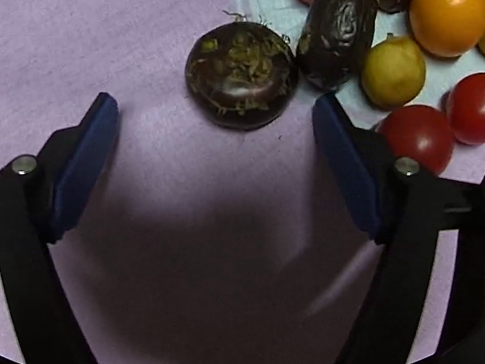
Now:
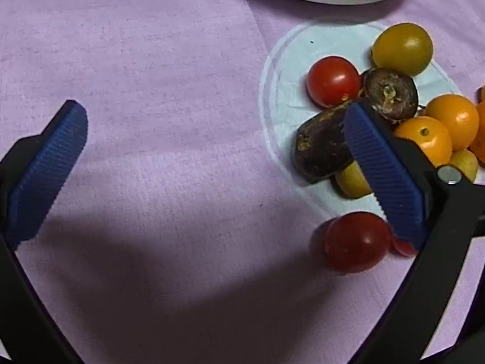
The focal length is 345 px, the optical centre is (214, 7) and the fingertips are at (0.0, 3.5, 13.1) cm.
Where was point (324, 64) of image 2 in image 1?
out of view
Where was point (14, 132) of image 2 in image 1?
out of view
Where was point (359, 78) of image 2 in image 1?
out of view
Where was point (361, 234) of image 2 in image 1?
[414, 136]
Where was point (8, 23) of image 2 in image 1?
out of view
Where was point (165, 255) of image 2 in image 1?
[182, 229]
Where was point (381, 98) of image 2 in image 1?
out of view
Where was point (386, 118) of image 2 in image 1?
out of view
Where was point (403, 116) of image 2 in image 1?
out of view
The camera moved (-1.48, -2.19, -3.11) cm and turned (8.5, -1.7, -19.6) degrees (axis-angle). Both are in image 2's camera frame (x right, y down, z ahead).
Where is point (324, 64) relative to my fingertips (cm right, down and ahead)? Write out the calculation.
Same point in image 1: out of view, so can't triangulate
Depth ≈ 18.2 cm
Right of the camera ≈ 6.1 cm
Down from the camera ≈ 3.2 cm
From the fingertips = (right, down, depth) - fingertips = (6.1, 3.2, 18.2) - (0.0, 3.5, 13.1) = (6.1, -0.3, 5.1) cm
If I closed now, would that point be between the fingertips? no
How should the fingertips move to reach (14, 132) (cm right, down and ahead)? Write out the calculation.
Same point in image 1: out of view, so can't triangulate
Depth ≈ 14.4 cm
Right of the camera ≈ -10.1 cm
Down from the camera ≈ 6.3 cm
From the fingertips = (right, down, depth) - fingertips = (-10.1, 6.3, 14.4) - (0.0, 3.5, 13.1) = (-10.1, 2.8, 1.3) cm
If I closed now, would that point be between the fingertips? no
